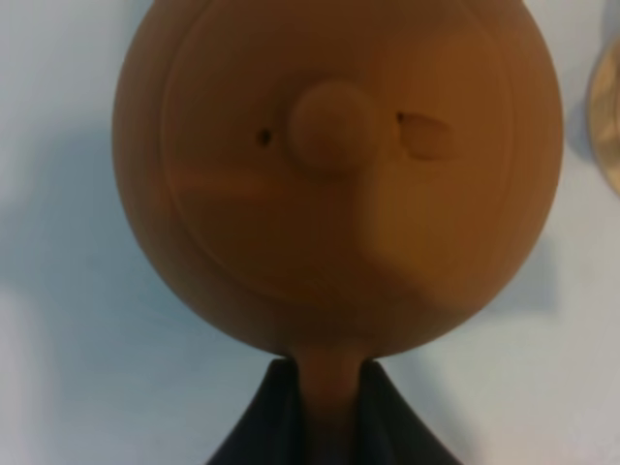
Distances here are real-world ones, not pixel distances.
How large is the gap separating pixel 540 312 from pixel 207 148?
125mm

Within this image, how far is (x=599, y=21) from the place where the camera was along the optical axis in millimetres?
182

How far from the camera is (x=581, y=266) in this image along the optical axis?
0.586 ft

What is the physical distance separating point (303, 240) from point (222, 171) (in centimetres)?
1.7

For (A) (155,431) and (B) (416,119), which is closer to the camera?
(B) (416,119)

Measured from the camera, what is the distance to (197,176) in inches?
3.78

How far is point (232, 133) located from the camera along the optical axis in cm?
9.4

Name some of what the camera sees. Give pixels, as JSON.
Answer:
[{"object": "teapot", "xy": [335, 164]}]

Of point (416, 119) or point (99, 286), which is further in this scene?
point (99, 286)

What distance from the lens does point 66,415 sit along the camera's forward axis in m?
0.181

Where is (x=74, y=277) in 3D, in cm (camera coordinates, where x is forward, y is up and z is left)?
(18.4, -1.5, 7.3)

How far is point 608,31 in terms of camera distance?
182 mm

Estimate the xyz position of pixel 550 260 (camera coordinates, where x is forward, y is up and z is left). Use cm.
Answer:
(17.9, -0.9, -7.3)

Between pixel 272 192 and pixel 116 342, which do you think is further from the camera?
pixel 116 342

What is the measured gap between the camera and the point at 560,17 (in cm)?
18.4

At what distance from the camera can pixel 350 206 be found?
93 millimetres

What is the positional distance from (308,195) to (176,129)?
0.96 inches
